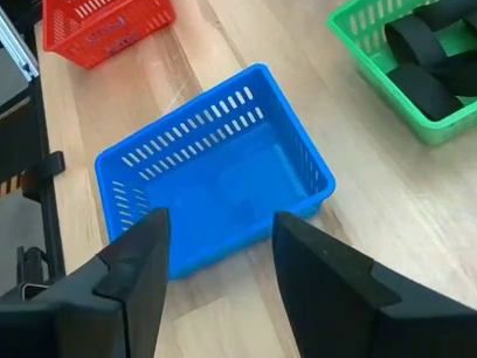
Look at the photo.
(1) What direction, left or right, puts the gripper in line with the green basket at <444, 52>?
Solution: right
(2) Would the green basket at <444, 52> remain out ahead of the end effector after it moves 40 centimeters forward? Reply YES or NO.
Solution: NO.
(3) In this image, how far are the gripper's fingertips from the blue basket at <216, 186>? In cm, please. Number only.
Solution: 20.1
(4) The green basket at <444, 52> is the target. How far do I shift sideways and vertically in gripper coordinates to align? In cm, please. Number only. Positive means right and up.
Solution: (16.2, 3.5)
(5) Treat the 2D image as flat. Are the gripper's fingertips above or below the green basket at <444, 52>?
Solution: Below.
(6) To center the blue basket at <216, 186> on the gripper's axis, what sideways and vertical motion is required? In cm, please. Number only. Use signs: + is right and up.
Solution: (1.3, -7.4)
